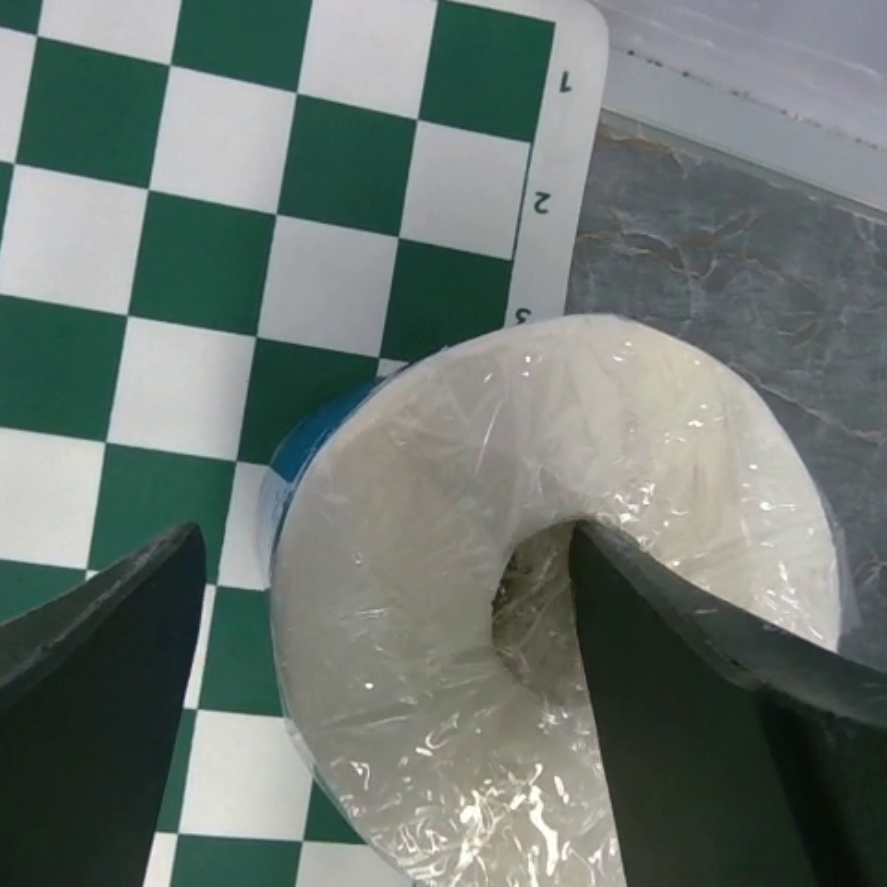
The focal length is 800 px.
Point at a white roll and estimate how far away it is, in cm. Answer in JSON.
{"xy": [571, 420], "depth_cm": 14.1}
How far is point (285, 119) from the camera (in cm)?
23.4
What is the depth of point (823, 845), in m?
0.063
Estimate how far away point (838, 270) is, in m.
0.268
